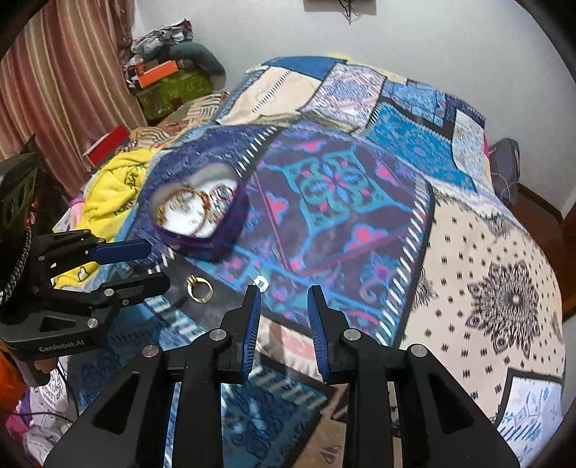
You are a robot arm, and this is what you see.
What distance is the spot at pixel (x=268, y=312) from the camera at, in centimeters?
16.5 centimeters.

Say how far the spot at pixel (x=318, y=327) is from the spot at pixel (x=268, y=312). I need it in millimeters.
81 millimeters.

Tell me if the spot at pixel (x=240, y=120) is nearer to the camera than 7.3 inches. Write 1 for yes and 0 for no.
0

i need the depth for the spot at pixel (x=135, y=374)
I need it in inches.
2.0 inches.

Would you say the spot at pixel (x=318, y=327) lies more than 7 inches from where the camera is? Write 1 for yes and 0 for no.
0

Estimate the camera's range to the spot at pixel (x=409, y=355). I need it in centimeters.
6.2 centimeters.

